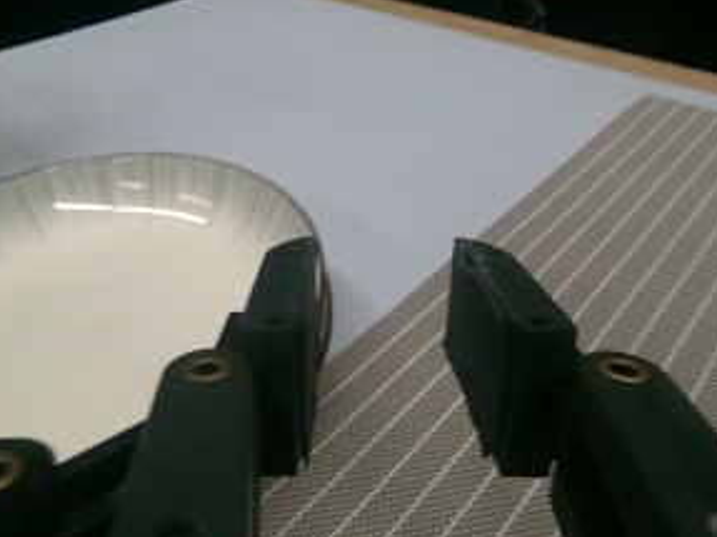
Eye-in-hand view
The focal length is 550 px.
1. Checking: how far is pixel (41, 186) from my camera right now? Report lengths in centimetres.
24.3 centimetres
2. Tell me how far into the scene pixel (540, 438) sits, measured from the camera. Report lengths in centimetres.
7.8 centimetres
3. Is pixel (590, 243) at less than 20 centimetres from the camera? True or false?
false
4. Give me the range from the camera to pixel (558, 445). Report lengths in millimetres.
76 millimetres
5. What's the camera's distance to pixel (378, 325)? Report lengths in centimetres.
23.6 centimetres
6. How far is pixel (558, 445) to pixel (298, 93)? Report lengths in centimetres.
38.0 centimetres
